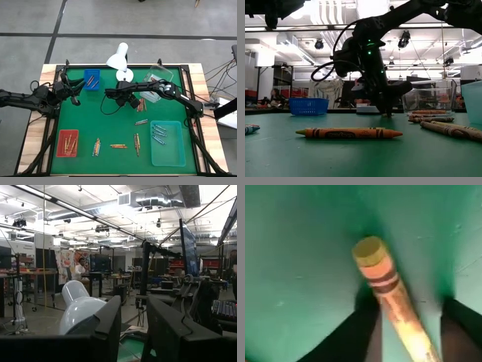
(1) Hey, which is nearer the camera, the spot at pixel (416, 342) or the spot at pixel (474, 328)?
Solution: spot at pixel (474, 328)
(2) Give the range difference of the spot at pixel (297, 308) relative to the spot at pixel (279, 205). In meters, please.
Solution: 0.026
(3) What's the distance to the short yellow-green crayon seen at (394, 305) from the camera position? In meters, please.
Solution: 0.095
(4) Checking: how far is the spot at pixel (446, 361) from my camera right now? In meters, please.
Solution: 0.097
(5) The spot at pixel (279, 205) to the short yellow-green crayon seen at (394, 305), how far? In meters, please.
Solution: 0.042
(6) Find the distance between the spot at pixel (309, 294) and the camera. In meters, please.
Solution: 0.098
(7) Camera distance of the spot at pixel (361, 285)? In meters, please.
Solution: 0.096
